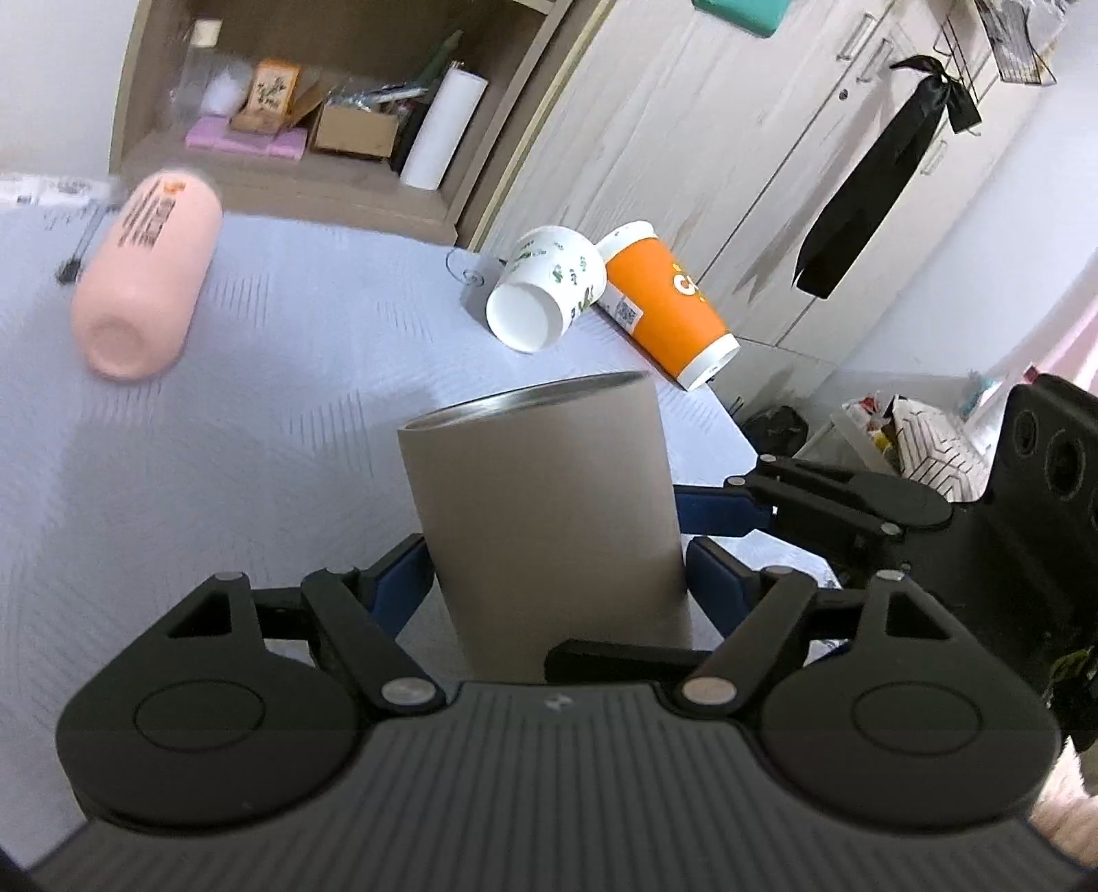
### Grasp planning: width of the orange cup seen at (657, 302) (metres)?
About 0.069 metres across.

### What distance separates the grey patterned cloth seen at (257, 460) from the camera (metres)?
It's 0.187 metres away.

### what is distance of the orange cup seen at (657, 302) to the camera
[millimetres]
I'd say 390 millimetres.

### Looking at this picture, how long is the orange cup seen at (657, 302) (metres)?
It's 0.142 metres long.

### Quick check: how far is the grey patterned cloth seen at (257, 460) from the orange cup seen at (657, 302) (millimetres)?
About 308 millimetres apart.

